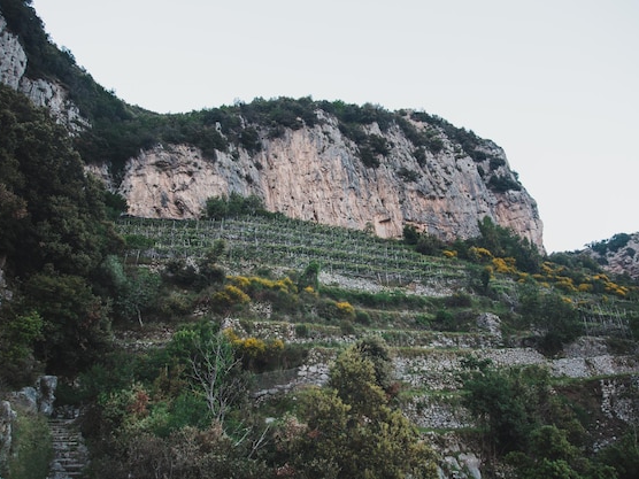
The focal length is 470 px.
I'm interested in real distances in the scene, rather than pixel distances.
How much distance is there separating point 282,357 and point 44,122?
1621 cm

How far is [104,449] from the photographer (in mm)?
13446

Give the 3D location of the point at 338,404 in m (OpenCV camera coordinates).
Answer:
(0.51, 4.39, 12.43)

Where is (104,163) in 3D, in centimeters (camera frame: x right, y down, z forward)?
(-2347, -827, 5133)

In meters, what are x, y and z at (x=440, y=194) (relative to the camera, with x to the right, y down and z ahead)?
(18.24, -6.75, 70.32)

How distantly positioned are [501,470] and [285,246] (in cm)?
2604

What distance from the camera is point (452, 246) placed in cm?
5771

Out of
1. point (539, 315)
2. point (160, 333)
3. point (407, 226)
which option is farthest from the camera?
point (407, 226)

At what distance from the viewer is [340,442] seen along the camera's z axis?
39.3 ft

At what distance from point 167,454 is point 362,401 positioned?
5.36 m

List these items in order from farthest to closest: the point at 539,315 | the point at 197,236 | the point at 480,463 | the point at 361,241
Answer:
the point at 361,241 → the point at 197,236 → the point at 539,315 → the point at 480,463

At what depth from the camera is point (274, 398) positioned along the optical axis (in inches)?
705

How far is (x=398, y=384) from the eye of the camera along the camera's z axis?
56.9 feet

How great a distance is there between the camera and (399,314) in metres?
31.4

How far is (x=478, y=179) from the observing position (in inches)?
3007

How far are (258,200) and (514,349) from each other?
1313 inches

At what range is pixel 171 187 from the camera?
167 feet

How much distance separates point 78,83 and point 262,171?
23.6 meters

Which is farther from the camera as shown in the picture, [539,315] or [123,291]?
[539,315]

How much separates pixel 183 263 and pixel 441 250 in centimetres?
3379

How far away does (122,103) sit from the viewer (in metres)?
62.8

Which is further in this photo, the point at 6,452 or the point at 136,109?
the point at 136,109

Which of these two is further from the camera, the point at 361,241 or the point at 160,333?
the point at 361,241
